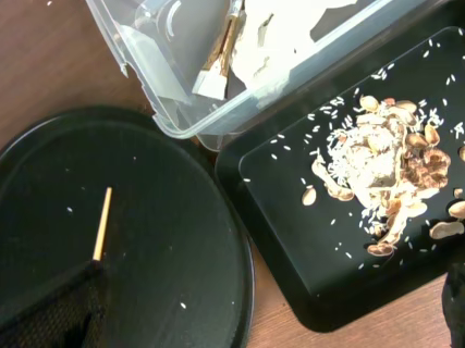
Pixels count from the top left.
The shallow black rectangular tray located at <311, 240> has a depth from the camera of thirteen inches.
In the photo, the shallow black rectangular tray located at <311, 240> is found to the right of the gripper.
